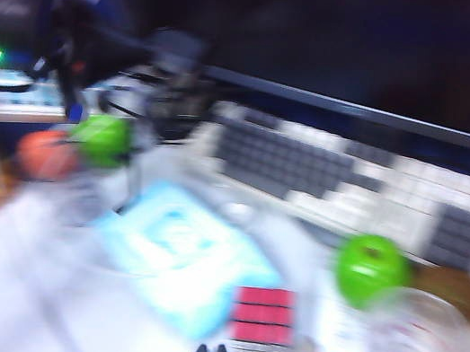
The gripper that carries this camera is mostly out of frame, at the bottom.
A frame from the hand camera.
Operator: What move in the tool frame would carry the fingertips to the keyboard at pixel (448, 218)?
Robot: Right: 23.0 centimetres / down: 19.0 centimetres / forward: 32.6 centimetres.
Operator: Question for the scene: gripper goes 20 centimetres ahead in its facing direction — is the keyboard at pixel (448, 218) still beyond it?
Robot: Yes.
